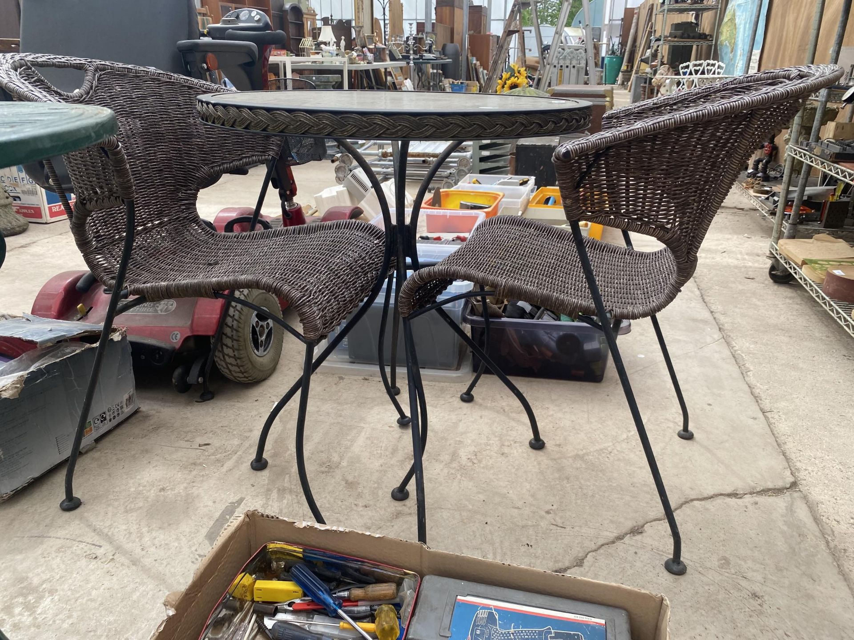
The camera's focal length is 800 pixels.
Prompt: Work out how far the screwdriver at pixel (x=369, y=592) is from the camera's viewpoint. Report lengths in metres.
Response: Maybe 1.110 m.

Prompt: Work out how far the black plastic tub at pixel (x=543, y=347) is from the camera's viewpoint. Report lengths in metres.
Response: Maybe 1.913 m.

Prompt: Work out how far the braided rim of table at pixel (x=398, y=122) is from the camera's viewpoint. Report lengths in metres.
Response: Maybe 1.114 m.

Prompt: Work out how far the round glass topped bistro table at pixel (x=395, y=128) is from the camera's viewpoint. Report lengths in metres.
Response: Maybe 1.120 m.

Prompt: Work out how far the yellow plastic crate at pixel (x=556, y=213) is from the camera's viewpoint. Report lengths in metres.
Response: Maybe 2.578 m.

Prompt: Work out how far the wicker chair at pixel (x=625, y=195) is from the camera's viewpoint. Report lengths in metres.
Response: Maybe 1.219 m.

